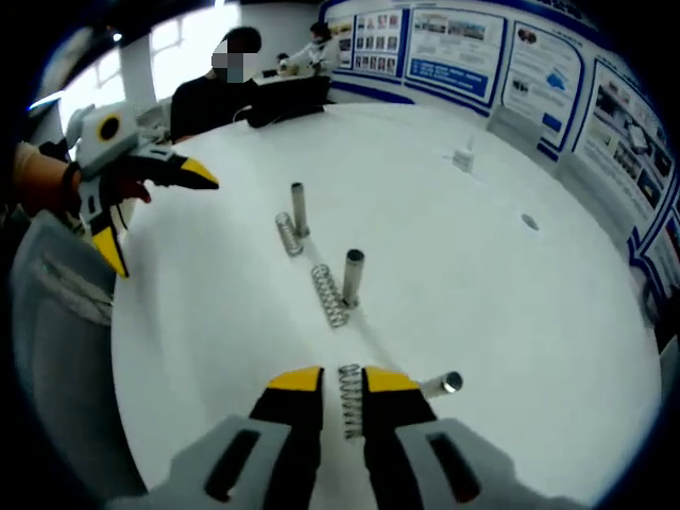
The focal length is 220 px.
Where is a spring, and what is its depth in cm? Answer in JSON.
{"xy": [326, 289], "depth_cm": 18.0}
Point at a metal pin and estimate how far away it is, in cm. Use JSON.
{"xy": [299, 190], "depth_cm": 18.1}
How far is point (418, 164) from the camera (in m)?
0.35
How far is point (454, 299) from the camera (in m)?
0.18
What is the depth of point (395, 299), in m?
0.18
